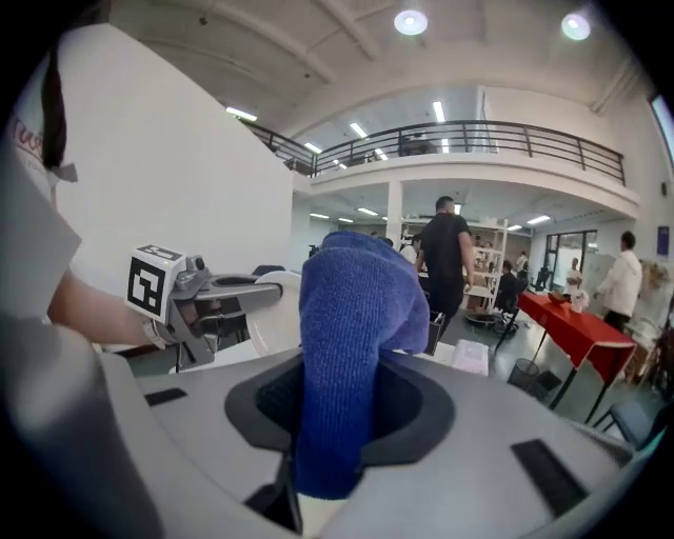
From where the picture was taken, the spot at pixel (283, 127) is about 4.59 m away.
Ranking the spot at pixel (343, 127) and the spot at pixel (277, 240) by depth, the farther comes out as the spot at pixel (343, 127).
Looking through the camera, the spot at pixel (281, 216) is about 1.99 m away.
